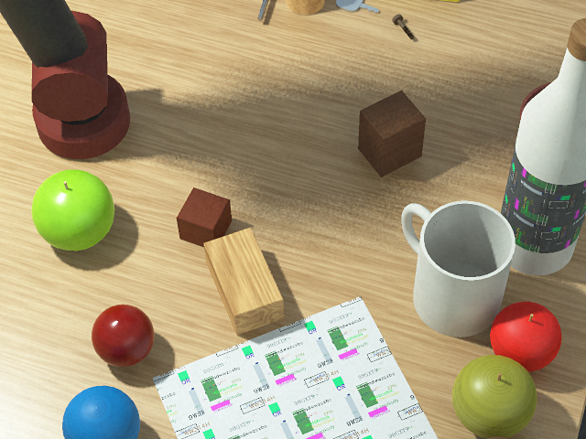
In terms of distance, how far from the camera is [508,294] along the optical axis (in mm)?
1187

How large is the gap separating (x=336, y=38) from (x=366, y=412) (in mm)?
444

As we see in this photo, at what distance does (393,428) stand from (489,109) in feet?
1.24

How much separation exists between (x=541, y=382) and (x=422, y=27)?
1.440 ft

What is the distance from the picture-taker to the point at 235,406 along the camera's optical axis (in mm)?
1128

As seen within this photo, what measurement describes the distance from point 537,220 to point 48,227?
450mm

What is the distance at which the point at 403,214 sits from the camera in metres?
1.16

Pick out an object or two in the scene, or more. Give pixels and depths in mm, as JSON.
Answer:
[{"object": "mug", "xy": [461, 252], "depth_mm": 1190}]

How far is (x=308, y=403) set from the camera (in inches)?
44.42

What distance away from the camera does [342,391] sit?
1134mm

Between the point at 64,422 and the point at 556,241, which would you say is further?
the point at 556,241

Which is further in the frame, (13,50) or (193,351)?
(13,50)

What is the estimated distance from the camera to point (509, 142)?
1.29 metres

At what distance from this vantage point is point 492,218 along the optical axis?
3.688 ft

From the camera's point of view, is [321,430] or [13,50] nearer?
[321,430]

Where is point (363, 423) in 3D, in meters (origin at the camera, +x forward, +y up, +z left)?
(1.116, -0.182, -0.062)

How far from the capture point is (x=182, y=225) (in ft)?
3.95

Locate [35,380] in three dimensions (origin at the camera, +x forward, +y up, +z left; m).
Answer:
(1.146, -0.148, 0.235)
